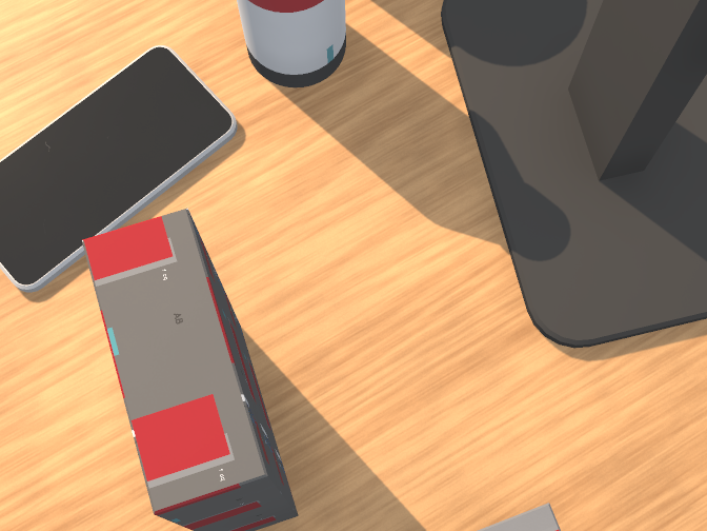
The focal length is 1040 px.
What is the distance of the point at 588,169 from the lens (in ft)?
1.78

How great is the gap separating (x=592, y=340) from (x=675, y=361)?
4.5cm

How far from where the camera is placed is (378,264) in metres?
0.54

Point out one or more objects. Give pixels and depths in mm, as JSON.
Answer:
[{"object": "phone", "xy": [94, 166], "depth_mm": 547}, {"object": "box", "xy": [187, 379], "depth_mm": 350}]

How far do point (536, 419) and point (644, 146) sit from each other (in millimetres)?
145

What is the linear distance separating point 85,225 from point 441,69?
0.686 ft

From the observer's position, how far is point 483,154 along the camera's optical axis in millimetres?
548

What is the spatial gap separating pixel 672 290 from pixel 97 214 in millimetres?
297

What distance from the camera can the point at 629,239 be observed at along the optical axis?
530 millimetres

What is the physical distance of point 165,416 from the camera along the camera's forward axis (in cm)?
34.6

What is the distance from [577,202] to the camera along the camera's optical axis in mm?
537

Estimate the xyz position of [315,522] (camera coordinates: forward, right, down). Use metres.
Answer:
(0.498, -0.018, 0.123)

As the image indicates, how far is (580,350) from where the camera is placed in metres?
0.52

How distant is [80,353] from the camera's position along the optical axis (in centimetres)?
52.5

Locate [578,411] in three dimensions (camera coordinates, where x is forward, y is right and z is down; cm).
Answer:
(51.3, 11.2, 7.2)
